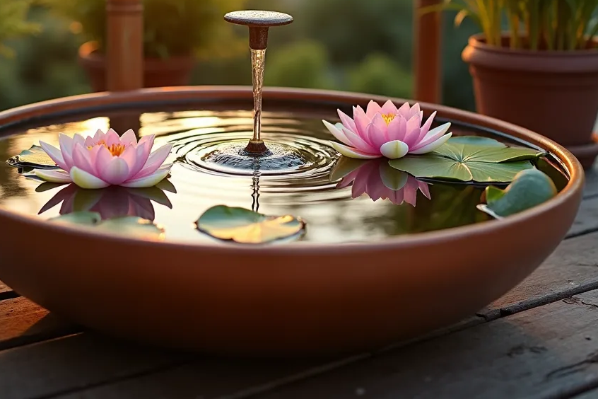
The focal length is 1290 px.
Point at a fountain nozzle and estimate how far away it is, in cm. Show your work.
Pixel: (258, 60)
Endpoints: (256, 153), (258, 10)
Size in the image = √((258 - 256)² + (153 - 10)²) = 143 px
Real size ≈ 13.0 cm
Depth = focal length × real size / size in the image = 1290 × 13.0 / 143 = 117.3 cm
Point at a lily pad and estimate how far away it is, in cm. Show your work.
Pixel: (468, 163)
Endpoints: (389, 164), (543, 153)
Size in the image = √((543 - 389)² + (164 - 153)²) = 154 px
Real size ≈ 14.4 cm
Depth = focal length × real size / size in the image = 1290 × 14.4 / 154 = 120.6 cm
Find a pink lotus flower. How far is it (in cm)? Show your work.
Pixel: (105, 160)
Endpoints: (34, 170), (170, 165)
Size in the image = √((170 - 34)² + (170 - 165)²) = 136 px
Real size ≈ 11.7 cm
Depth = focal length × real size / size in the image = 1290 × 11.7 / 136 = 111.0 cm
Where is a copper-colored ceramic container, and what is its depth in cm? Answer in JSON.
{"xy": [253, 275], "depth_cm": 93.0}
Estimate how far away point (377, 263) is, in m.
0.937
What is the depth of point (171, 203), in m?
1.089
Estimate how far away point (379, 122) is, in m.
1.209
